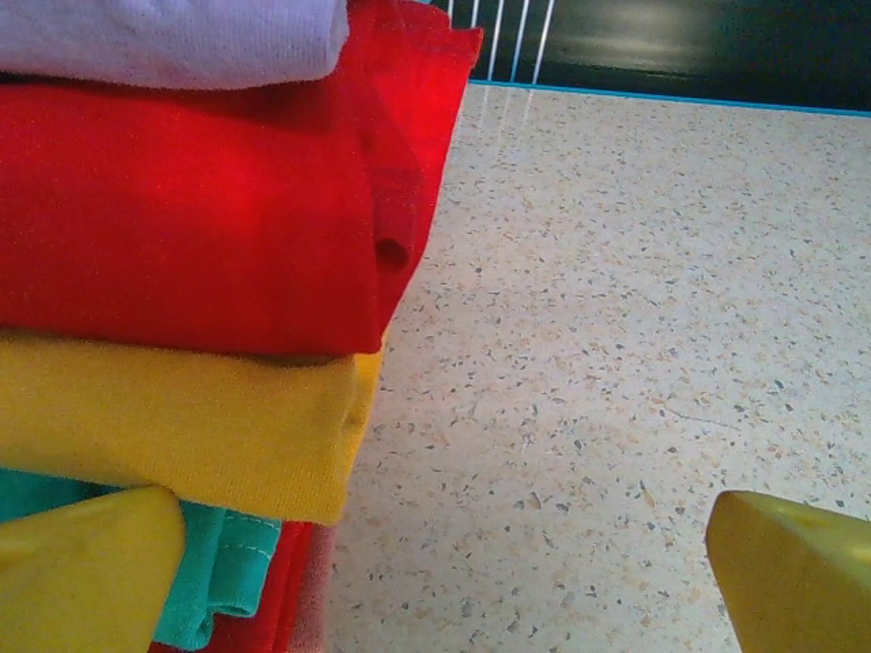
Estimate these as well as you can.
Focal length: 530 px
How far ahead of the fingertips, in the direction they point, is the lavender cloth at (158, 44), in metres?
0.023 metres
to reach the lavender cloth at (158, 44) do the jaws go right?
no
